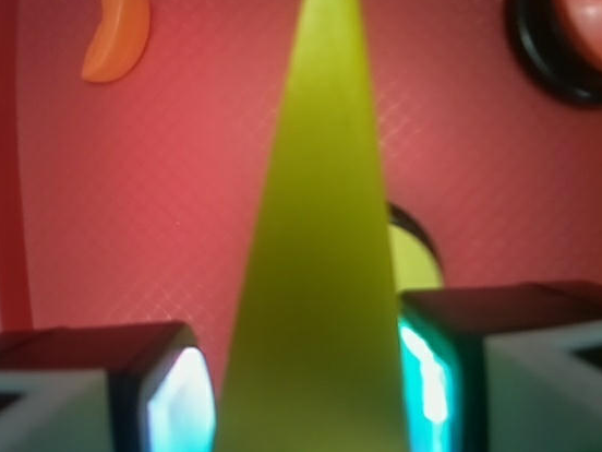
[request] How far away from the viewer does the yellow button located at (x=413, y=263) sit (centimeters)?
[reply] 14.9 centimeters.
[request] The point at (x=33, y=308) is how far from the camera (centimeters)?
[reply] I'd estimate 18.9 centimeters.
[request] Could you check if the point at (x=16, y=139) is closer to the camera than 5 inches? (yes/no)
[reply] No
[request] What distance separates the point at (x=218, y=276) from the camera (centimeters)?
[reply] It's 18.6 centimeters away.
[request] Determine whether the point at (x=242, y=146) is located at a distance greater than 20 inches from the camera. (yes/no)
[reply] No
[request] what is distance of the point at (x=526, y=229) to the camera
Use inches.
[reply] Somewhere near 7.2 inches.
